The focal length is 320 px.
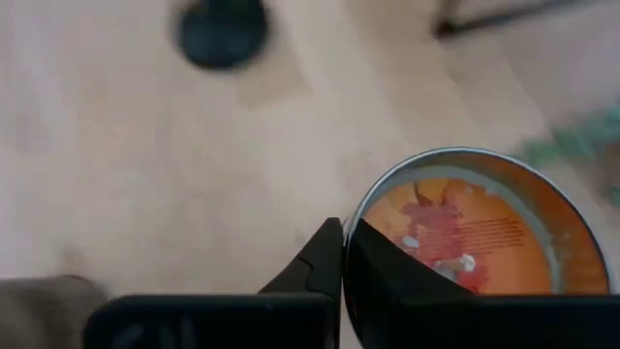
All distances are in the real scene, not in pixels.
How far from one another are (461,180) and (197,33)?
0.202 metres

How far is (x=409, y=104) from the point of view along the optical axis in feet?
0.695

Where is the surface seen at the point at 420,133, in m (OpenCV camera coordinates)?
(0.072, -0.028, 0.205)

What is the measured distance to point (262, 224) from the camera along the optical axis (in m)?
0.186

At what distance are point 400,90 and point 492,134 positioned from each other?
0.220 feet

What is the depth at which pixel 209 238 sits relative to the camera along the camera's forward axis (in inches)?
7.20

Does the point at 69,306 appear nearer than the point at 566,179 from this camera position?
Yes

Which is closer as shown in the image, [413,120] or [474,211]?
[474,211]

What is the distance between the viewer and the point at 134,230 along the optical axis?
7.24 inches

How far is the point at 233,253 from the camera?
18.0 cm

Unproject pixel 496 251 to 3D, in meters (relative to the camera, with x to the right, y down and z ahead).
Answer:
(0.072, 0.030, 0.121)

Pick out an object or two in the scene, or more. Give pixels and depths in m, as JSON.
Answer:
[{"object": "orange jar", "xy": [476, 234], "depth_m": 0.123}]

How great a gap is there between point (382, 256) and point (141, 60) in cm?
22.6

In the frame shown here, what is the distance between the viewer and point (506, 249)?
0.122m

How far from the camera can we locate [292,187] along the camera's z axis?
193mm

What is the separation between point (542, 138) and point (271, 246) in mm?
190

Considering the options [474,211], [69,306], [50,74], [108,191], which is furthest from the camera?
[50,74]

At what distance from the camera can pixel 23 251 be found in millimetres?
179
